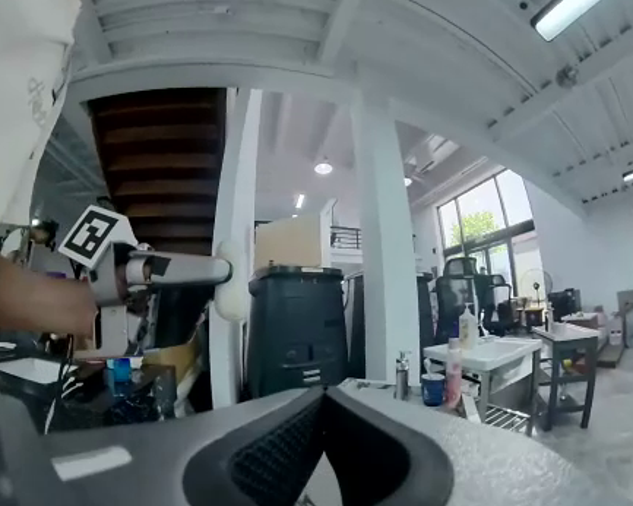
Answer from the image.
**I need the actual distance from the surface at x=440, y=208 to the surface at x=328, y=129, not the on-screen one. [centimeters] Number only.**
467.6

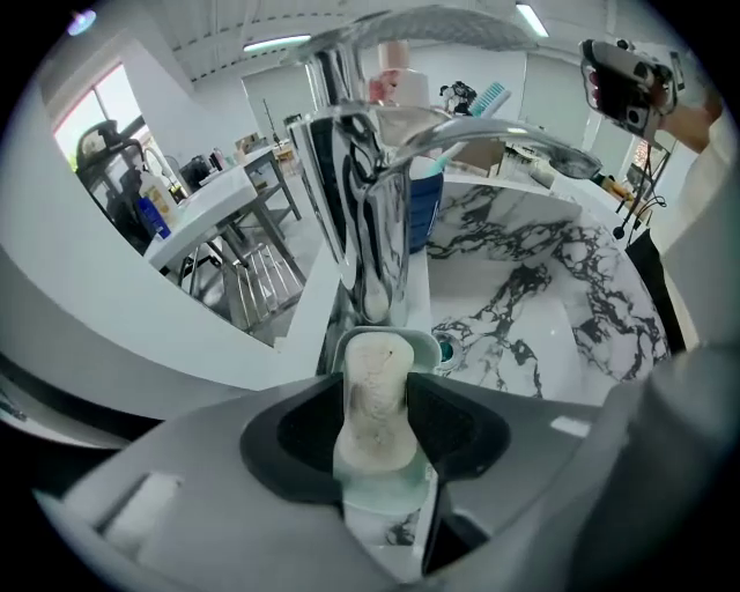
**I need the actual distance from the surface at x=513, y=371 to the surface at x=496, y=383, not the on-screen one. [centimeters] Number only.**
3.6

